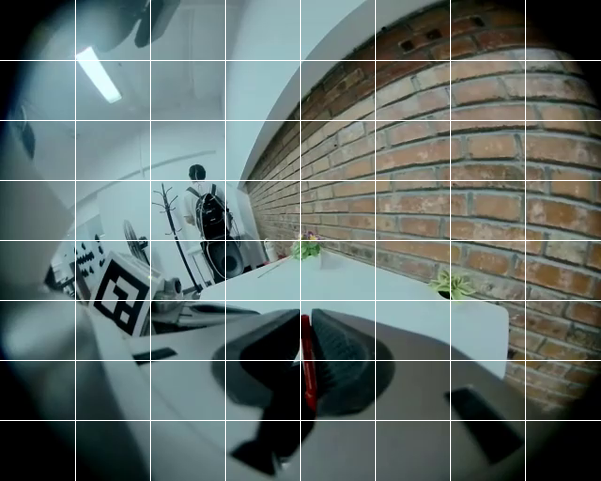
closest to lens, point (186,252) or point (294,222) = Point (294,222).
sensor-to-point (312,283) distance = 454 mm.
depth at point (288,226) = 1042 mm.
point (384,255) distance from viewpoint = 423 mm.
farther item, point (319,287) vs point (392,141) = Point (319,287).
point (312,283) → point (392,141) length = 477 mm.
